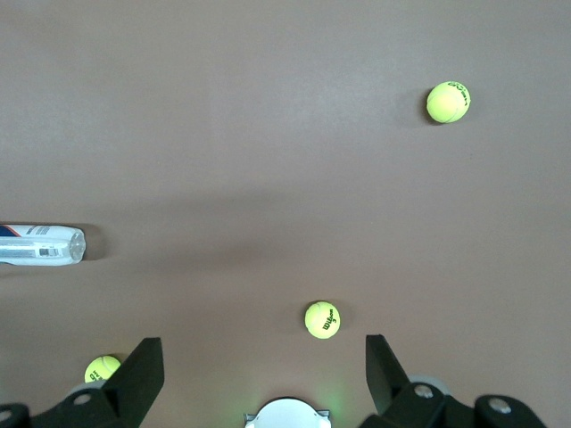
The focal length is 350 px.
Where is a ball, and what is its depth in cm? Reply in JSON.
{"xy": [449, 98], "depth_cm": 55.2}
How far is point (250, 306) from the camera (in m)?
0.702
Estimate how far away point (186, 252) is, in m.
0.678
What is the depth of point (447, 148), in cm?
62.5
